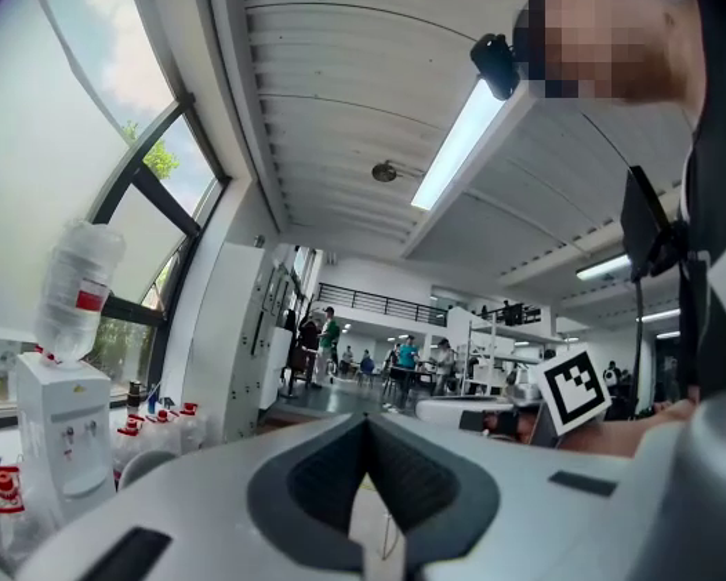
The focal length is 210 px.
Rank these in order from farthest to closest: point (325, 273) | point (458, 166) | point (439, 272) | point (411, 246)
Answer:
point (325, 273) > point (439, 272) > point (411, 246) > point (458, 166)

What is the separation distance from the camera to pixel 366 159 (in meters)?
1.788

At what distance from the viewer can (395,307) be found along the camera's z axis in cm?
434.4

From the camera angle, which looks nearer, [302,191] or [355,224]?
[302,191]

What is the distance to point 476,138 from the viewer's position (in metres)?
1.048

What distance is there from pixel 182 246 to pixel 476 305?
521.5 centimetres

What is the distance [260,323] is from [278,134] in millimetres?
1733

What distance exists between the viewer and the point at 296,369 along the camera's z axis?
9.753 feet

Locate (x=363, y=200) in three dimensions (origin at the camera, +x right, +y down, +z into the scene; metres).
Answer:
(0.005, -1.045, 2.345)

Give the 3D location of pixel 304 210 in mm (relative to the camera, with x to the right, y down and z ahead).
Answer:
(-779, -1076, 2677)

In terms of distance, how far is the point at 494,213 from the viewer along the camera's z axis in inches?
80.00

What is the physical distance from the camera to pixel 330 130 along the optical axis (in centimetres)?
154.8

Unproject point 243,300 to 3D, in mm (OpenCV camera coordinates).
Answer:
(-932, 62, 1506)

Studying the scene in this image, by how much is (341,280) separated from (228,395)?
3261mm

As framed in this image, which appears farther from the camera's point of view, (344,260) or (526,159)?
(344,260)

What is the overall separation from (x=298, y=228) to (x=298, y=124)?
1635 mm

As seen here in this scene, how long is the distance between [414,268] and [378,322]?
5.130 ft

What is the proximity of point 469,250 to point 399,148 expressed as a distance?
184.3 centimetres

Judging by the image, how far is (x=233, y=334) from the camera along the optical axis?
1420mm

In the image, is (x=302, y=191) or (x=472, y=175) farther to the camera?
(x=302, y=191)

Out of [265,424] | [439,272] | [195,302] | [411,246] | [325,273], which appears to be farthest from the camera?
[325,273]

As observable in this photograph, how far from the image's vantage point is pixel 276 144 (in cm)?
172.0

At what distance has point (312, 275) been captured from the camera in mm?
4379
